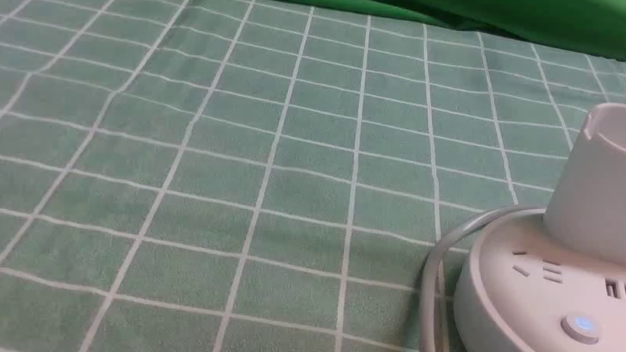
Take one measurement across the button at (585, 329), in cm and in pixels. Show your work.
Real span ≈ 1.6 cm
Edges: (562, 318), (599, 336)
Span in pixels = √((599 − 562)² + (336 − 318)²) = 41 px
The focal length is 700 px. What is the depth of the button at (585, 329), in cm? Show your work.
Depth = focal length × real span / span in pixels = 700 × 1.6 / 41 = 27.3 cm
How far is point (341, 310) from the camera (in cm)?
31.6
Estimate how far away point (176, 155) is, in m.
0.387
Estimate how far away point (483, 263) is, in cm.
31.8
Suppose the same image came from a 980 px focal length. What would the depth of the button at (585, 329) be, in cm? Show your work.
Depth = focal length × real span / span in pixels = 980 × 1.6 / 41 = 38.2 cm
